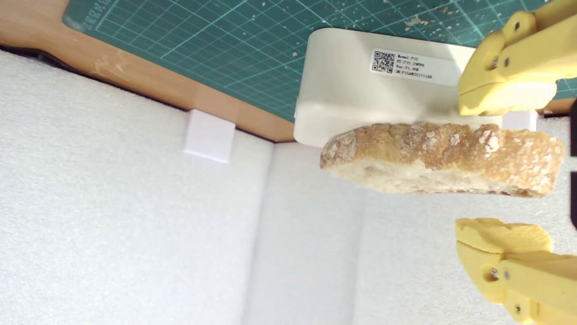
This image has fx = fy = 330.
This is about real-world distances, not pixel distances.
How far apart, point to point, are pixel (92, 209) and pixel (140, 285)?
Answer: 0.132 metres
I want to know how far pixel (45, 180) is from the camera.
Answer: 0.419 metres
What's the distance to pixel (122, 278) from the camera position?
Answer: 0.477 metres
